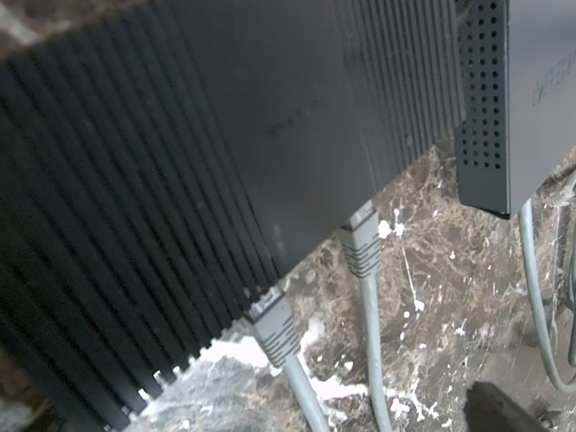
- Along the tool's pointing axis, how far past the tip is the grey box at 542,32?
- Around 5 in forward.
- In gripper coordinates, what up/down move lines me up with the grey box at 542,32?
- It's 3 in up in the gripper's frame.
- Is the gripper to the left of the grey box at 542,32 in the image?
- Yep.
